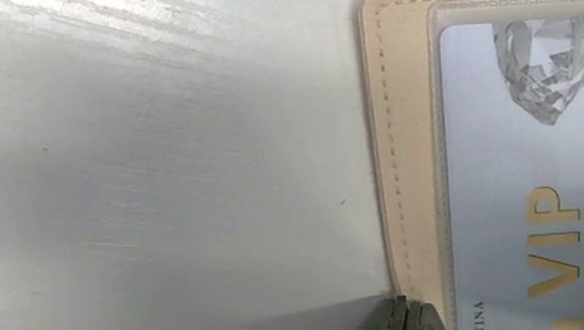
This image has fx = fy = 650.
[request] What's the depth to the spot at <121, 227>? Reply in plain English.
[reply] In camera coordinates, the spot at <121, 227> has a depth of 13 centimetres.
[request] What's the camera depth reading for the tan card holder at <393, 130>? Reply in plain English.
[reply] From where the picture was taken, the tan card holder at <393, 130> is about 14 centimetres away.
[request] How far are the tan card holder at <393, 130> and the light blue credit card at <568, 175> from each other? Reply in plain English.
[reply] Taking depth into account, the tan card holder at <393, 130> and the light blue credit card at <568, 175> are 4 centimetres apart.
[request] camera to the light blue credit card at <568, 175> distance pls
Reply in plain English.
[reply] The light blue credit card at <568, 175> has a depth from the camera of 14 centimetres.
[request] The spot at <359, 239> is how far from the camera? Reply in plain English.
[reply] The spot at <359, 239> has a depth from the camera of 15 centimetres.
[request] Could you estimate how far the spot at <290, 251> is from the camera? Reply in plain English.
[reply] The spot at <290, 251> appears at a camera distance of 14 centimetres.
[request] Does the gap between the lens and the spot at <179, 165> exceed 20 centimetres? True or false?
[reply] false
